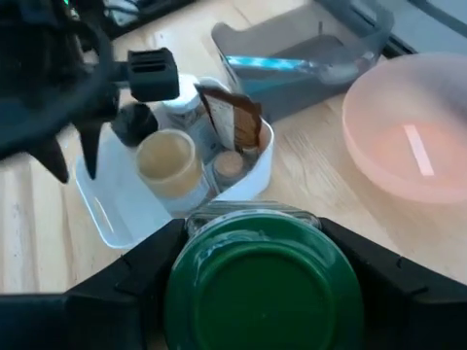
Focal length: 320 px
Rebuilding this photo as paper cutout layers, should the green lid be placed in front of the brown packet at (x=233, y=112)? Answer: yes
Would a line sliding down from the top of the photo reach the brown packet at (x=233, y=112) before the green lid? Answer: yes
If you ran a tape measure from the lens to each object, which of the brown packet at (x=233, y=112) or the green lid would give the smaller reading? Answer: the green lid
